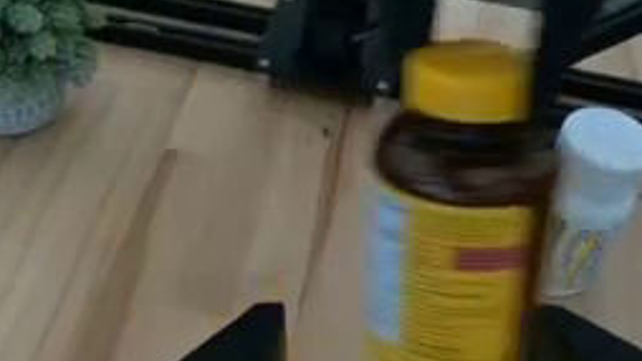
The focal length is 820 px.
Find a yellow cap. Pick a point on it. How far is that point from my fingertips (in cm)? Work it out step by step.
Where the fingertips would meet: at (420, 350), depth ≈ 11.0 cm
Yellow cap: at (466, 74), depth ≈ 27.5 cm
Forward = object depth − fingertip depth = 27.5 − 11.0 = 16.5 cm
Right of the fingertips ≈ 3.1 cm
Down from the fingertips ≈ -6.4 cm
Distance = √(forward² + right² + down²) = √(16.5² + 3.1² + (-6.4)²) = 18.0 cm
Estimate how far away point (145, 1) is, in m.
0.792
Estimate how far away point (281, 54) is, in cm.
73.4
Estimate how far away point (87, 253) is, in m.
0.600
